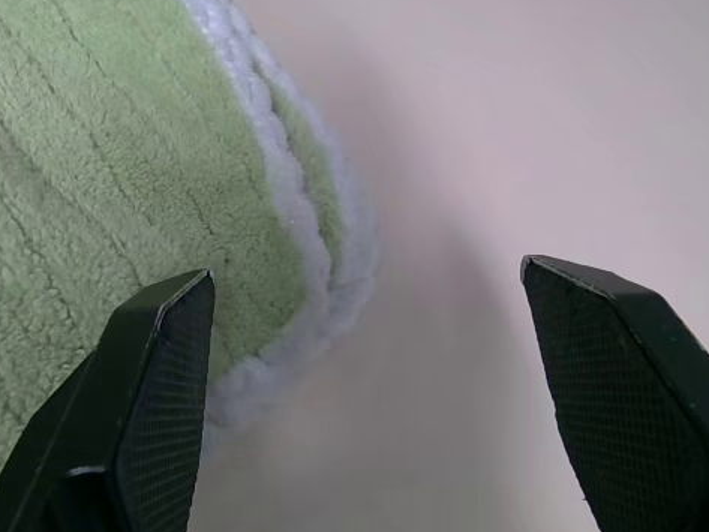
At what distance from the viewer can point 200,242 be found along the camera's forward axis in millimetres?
109

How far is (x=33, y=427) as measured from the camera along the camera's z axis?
0.200 feet

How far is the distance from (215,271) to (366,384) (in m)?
0.037

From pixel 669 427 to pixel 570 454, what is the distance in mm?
26

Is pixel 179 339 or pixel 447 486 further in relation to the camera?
pixel 447 486

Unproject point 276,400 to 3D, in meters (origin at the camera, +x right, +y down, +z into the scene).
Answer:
(-0.014, 0.024, 0.106)

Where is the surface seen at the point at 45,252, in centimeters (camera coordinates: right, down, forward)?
(-5.0, -0.2, 9.3)

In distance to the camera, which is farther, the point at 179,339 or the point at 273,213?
the point at 273,213

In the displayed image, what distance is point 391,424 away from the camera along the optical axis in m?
0.118

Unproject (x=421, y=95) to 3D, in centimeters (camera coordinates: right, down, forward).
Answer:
(1.9, -4.9, 17.0)

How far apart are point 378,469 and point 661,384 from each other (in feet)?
0.202

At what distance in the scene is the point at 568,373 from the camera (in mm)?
89

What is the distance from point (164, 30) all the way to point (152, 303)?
2.85 inches

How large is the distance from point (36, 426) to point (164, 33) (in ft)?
0.294

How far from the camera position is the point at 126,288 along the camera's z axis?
9.9 cm

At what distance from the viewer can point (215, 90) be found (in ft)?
0.398

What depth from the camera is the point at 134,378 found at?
6.4cm

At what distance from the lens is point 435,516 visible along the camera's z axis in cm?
11.7

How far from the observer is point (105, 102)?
0.110 meters

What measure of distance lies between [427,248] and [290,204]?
3.7 centimetres
